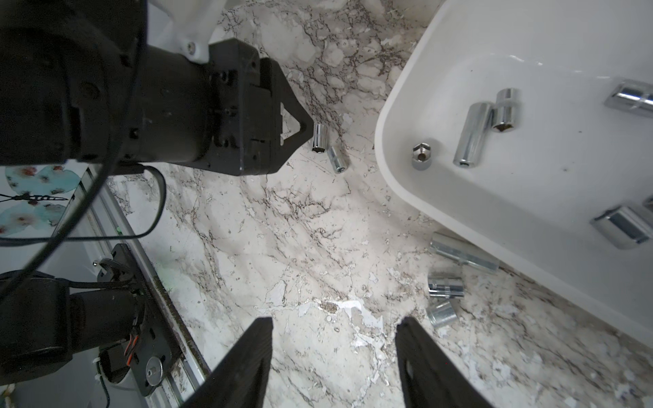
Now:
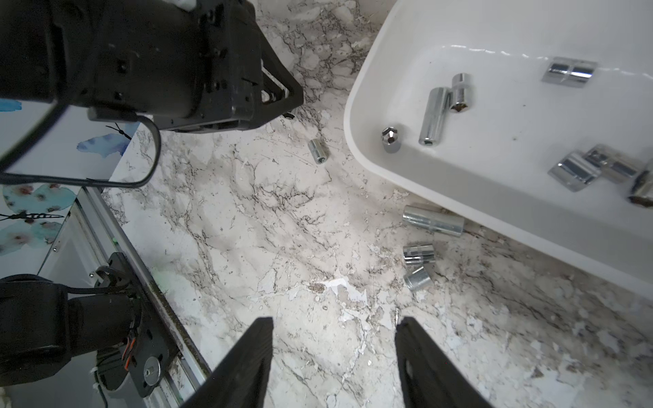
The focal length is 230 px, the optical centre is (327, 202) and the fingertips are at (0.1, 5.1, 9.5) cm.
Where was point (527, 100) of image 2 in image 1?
[584, 126]
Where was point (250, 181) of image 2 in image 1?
[262, 183]
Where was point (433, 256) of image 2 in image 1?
[461, 292]
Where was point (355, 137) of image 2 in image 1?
[387, 157]
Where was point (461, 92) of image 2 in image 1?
[507, 111]
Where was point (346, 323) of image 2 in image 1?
[358, 348]
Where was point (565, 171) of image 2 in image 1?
[613, 226]
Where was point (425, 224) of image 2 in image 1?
[454, 256]
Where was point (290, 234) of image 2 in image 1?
[303, 245]
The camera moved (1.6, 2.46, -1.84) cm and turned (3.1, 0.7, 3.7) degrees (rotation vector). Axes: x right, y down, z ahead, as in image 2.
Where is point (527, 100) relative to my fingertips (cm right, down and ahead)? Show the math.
Same point in image 1: (584, 126)
Lens distortion: small
With the camera's turn undone = (584, 126) rotated by (-3.1, -0.7, -3.7) degrees = (568, 125)
Disparity in x = 568 - 527 = 41 px
Pixels from centre = 568 - 327 = 241 px
Depth = (focal length * move right - pixels from centre * move ahead) / disparity = (230 * 1.6 - 241 * (-1.84)) / 41 = (368 - (-443.44)) / 41 = 811.44 / 41 = 19.8 cm
Right of the camera ~ 17.3 cm
Down from the camera ~ -8.2 cm
Offset = (right, down, depth) - fingertips = (17.3, -8.2, 19.8) - (0.1, 5.1, 9.5) = (17.2, -13.3, 10.3) cm
Would the fingertips close on that exact spot? no
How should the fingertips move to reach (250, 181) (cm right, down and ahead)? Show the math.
Same point in image 1: (262, 183)
Lens distortion: small
With the camera's turn undone = (262, 183) rotated by (-3.1, -0.7, -3.7) degrees = (258, 200)
Disparity in y = 200 - 181 = 19 px
Pixels from centre = 200 - 202 = -2 px
Depth = (focal length * move down - pixels from centre * move ahead) / disparity = (230 * 2.46 - (-2) * (-1.84)) / 19 = (565.8 - 3.68) / 19 = 562.12 / 19 = 29.6 cm
Right of the camera = (x - centre x) * depth / focal length = (250 - 327) * 29.6 / 230 = -9.9 cm
Down from the camera = (y - centre y) * depth / focal length = (181 - 202) * 29.6 / 230 = -2.7 cm
Offset = (right, down, depth) - fingertips = (-9.9, -2.7, 29.6) - (0.1, 5.1, 9.5) = (-10.0, -7.8, 20.1) cm
Would the fingertips close on that exact spot? no
